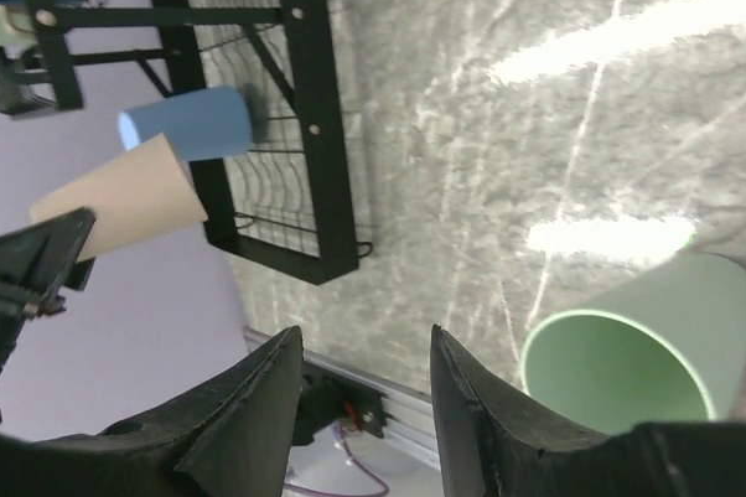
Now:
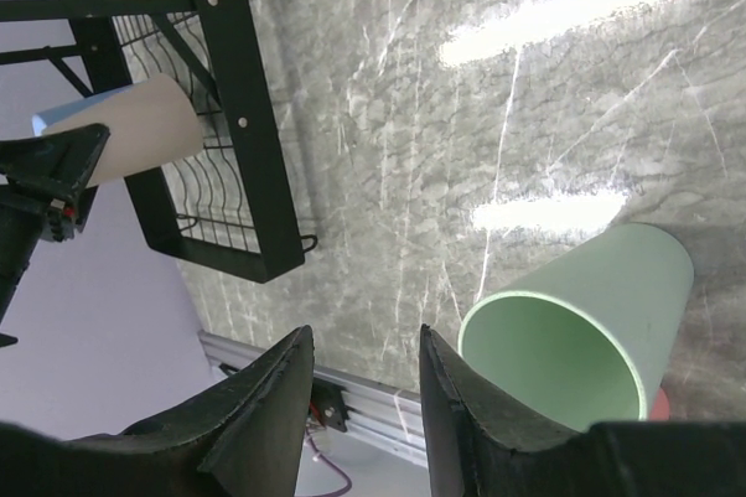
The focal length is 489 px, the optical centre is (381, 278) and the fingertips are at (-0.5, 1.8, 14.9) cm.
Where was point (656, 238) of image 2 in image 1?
[727, 269]
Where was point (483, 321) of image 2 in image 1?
[549, 339]
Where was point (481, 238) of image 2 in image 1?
[541, 257]
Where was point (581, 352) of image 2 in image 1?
[650, 375]
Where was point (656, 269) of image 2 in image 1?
[728, 300]
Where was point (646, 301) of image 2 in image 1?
[719, 330]
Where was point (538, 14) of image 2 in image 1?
[620, 42]
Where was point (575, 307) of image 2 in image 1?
[646, 328]
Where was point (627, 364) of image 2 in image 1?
[699, 389]
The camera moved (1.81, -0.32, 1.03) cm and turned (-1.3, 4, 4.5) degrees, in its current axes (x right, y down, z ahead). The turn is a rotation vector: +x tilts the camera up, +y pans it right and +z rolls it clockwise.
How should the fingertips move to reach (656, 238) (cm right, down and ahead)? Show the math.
In image 1: (727, 269)
Lens distortion: small, but the point shifts too little to triangulate reliably
Depth by eye ~ 26.4 cm
Right of the camera ~ 15.0 cm
Down from the camera ~ -2.2 cm
From the fingertips = (right, down, depth) - fingertips = (15.0, -2.2, 26.4) - (-0.5, 1.8, 14.9) = (15.5, -4.0, 11.5) cm
Between the fingers? no
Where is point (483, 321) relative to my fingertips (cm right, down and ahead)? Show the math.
In image 1: (549, 339)
Lens distortion: small
Without the rotation = (549, 339) rotated by (1.3, -4, -4.5) degrees = (515, 315)
Shift in x = 515 - 483 = 32 px
Pixels from centre = 515 - 381 = 134 px
Depth = (focal length * move right - pixels from centre * move ahead) / shift = (489 * 1.81 - 134 * 1.03) / 32 = (885.09 - 138.02) / 32 = 747.07 / 32 = 23.3 cm
Right of the camera = (x - centre x) * depth / focal length = (483 - 381) * 23.3 / 489 = 4.9 cm
Down from the camera = (y - centre y) * depth / focal length = (321 - 278) * 23.3 / 489 = 2.0 cm
From the fingertips = (right, down, depth) - fingertips = (4.9, 2.0, 23.3) - (-0.5, 1.8, 14.9) = (5.4, 0.2, 8.4) cm
Between the fingers? no
